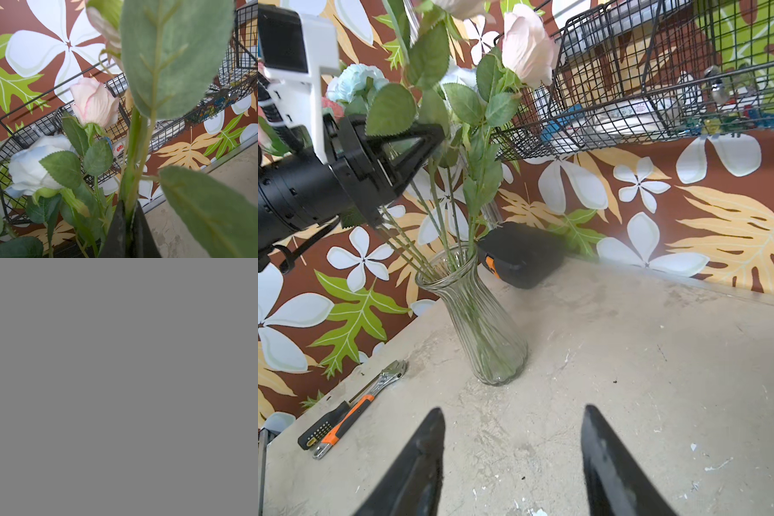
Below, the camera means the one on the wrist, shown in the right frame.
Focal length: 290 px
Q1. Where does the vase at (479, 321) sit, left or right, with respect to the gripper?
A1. Left!

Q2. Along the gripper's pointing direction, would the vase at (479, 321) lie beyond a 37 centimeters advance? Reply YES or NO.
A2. NO

